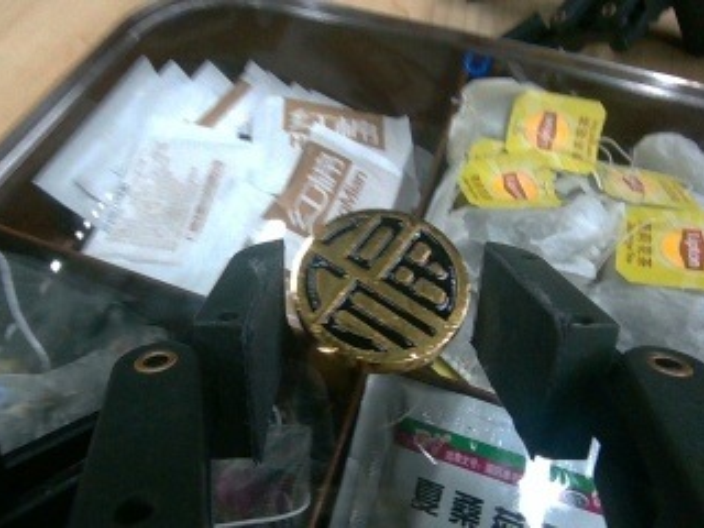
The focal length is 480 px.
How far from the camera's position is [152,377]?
64 mm

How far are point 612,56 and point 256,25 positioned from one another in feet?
0.635

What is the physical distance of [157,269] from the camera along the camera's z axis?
155 millimetres

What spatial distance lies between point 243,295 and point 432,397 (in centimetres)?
6.4

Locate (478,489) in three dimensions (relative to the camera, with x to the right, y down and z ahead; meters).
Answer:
(0.029, 0.051, 0.109)

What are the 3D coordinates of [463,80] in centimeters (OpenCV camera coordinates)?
(4.2, -6.9, 18.1)

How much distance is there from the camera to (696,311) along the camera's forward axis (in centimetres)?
12.2

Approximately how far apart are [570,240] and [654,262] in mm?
25

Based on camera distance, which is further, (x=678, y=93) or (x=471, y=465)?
(x=678, y=93)

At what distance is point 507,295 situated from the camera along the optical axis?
88 millimetres

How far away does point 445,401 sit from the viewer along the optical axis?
0.119 m

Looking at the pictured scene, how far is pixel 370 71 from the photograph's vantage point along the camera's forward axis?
0.667ft

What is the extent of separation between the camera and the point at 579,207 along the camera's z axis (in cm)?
13.3

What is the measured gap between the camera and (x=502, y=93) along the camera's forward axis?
17.2 cm

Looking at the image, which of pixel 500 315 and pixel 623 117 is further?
pixel 623 117

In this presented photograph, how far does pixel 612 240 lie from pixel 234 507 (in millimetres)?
119
